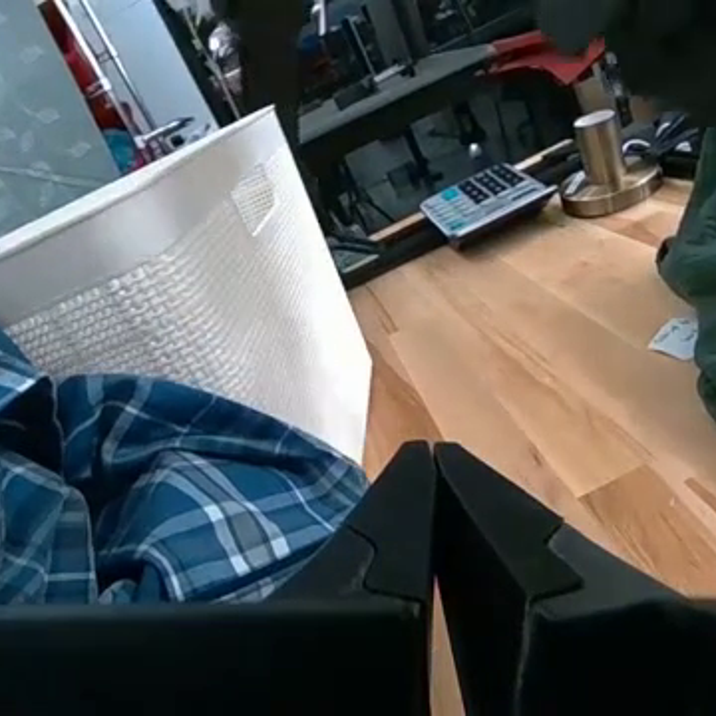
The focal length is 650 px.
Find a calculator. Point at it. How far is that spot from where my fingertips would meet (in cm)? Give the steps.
Where the fingertips would meet: pixel (430, 470), depth ~ 10.9 cm
Calculator: pixel (500, 195), depth ~ 70.3 cm
Forward = object depth - fingertip depth = 70.3 - 10.9 = 59.4 cm
Right of the fingertips ~ 13.4 cm
Down from the fingertips ~ -19.9 cm
Straight-line distance = sqrt(forward**2 + right**2 + down**2) = sqrt(59.4**2 + 13.4**2 + (-19.9)**2) = 64.1 cm
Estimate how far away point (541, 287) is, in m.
0.538
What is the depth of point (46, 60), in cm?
171.2
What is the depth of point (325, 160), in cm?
113.5
